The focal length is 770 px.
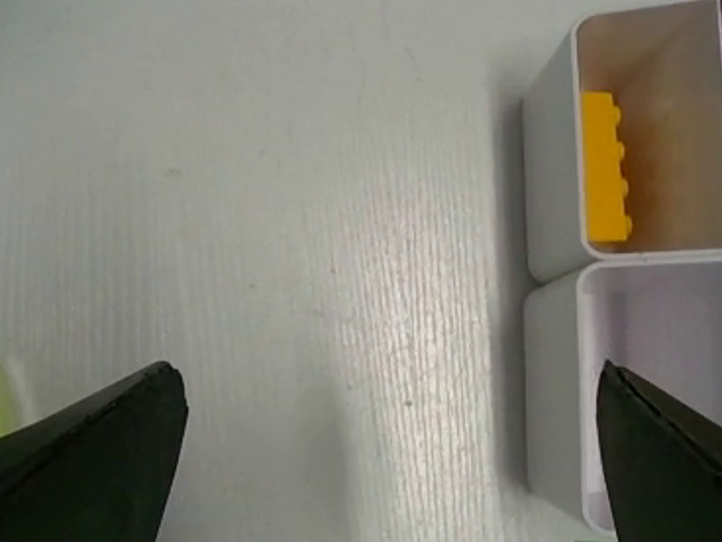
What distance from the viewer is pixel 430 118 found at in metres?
0.35

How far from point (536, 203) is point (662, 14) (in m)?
0.09

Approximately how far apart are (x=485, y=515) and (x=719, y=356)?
122 millimetres

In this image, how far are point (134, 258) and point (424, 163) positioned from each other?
130 millimetres

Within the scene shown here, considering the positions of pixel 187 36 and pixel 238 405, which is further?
pixel 187 36

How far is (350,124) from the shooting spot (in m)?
0.34

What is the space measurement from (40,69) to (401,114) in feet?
0.51

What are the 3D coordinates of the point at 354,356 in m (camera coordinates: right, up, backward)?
(-0.002, -0.036, -0.327)

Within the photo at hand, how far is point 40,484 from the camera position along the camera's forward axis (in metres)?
0.10

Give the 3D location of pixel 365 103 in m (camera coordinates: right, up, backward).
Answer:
(0.003, 0.074, -0.346)

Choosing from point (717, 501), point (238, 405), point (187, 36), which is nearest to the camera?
point (717, 501)

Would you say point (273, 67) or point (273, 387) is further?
point (273, 67)

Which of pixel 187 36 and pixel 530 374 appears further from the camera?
pixel 187 36

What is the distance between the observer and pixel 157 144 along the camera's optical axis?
0.34 metres

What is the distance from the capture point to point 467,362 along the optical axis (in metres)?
0.33

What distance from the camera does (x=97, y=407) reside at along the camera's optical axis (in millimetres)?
121

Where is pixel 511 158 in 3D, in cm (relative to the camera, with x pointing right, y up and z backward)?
(6.9, 5.1, -34.8)

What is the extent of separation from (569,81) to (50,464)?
237mm

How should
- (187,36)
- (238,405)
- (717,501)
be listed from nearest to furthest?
(717,501) < (238,405) < (187,36)

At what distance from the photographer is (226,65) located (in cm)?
34.3

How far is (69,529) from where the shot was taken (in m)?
0.10

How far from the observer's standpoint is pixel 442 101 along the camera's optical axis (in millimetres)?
349

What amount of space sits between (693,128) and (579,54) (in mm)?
58
